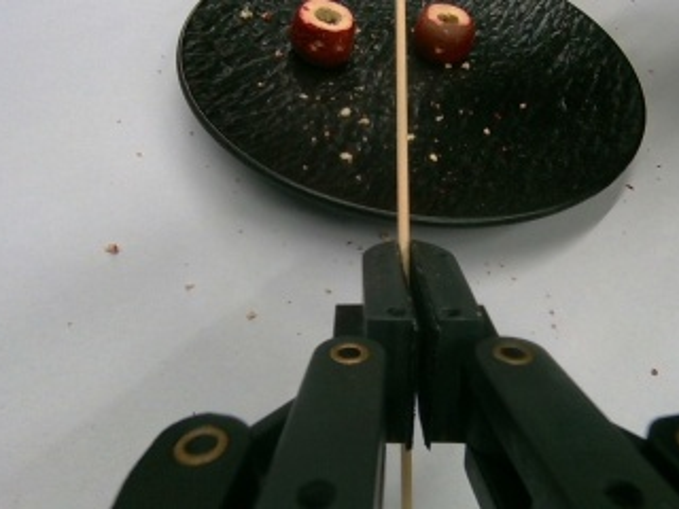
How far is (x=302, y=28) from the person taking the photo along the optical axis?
0.206 metres

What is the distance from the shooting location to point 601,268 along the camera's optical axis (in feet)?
0.563

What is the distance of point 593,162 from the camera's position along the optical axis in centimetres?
17.6

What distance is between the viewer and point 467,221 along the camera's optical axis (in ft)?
0.496

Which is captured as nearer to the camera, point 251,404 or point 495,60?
point 251,404

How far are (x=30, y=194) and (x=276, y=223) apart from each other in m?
0.094

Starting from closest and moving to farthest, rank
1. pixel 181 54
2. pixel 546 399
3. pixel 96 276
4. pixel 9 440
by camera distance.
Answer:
1. pixel 546 399
2. pixel 9 440
3. pixel 96 276
4. pixel 181 54

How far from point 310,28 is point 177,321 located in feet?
0.454

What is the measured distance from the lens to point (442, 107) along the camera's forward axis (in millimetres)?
207

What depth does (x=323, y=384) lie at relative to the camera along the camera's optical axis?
6.5cm

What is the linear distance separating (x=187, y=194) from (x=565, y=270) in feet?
0.484

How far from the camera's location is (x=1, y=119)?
199 mm

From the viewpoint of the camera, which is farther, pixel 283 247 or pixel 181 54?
pixel 181 54

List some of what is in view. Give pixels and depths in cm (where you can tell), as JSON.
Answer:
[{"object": "thin wooden skewer", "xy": [399, 128]}, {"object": "black round plate", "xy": [563, 136], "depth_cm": 19.3}]

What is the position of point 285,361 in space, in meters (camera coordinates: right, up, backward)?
(-0.017, -0.033, -0.145)

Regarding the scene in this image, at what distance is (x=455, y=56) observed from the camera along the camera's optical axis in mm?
223

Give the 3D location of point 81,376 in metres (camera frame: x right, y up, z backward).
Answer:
(-0.077, -0.036, -0.139)

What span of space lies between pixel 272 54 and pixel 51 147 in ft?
0.338
